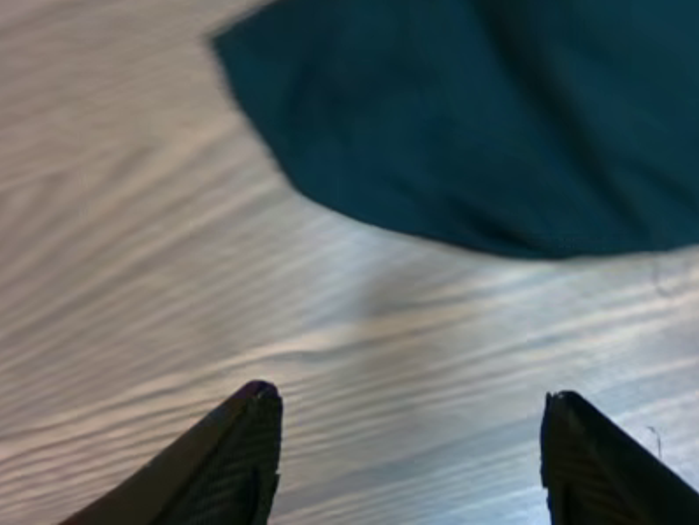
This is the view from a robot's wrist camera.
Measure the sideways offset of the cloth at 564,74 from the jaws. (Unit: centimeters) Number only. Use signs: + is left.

-7.2

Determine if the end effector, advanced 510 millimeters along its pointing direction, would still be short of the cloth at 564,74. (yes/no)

No

